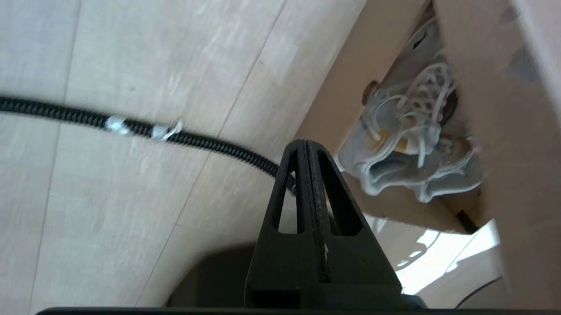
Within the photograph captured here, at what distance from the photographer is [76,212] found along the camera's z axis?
0.492 metres

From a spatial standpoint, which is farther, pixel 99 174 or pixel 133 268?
pixel 133 268

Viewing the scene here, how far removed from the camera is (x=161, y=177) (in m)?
0.474

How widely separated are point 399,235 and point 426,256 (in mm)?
144

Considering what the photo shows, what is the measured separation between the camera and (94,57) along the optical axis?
1.161 ft

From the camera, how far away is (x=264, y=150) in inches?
18.58

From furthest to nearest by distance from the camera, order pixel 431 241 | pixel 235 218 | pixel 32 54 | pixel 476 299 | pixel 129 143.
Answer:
pixel 476 299 → pixel 431 241 → pixel 235 218 → pixel 129 143 → pixel 32 54

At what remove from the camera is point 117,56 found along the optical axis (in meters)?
0.358

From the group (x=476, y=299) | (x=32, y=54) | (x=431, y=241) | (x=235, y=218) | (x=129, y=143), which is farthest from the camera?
(x=476, y=299)

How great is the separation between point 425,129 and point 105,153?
0.455 metres

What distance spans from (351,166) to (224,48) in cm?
23.1

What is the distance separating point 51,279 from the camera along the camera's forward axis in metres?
0.585

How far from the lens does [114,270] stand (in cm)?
59.4

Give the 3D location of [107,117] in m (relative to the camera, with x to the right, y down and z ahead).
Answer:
(-0.236, -0.059, 0.388)

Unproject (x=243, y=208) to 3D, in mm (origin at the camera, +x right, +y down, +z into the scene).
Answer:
(-68, 91, 542)

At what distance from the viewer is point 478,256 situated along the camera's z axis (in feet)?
2.529

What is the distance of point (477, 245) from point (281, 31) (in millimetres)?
754

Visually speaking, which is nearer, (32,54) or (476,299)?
(32,54)

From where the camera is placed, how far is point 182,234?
1.839 ft

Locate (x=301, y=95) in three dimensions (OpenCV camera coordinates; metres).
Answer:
(0.034, -0.099, 0.424)

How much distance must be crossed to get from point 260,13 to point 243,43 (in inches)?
1.70

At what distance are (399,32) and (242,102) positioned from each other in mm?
225

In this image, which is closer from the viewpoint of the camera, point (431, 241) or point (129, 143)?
point (129, 143)
